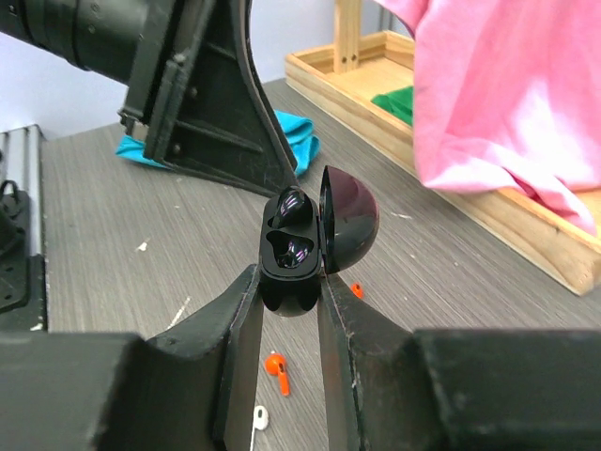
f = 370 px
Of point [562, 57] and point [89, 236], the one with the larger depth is point [89, 236].
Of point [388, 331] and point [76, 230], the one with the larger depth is point [76, 230].
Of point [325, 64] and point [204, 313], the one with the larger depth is point [325, 64].
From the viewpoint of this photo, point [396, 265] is 369 millimetres away.
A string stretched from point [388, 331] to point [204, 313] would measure 46 millimetres.
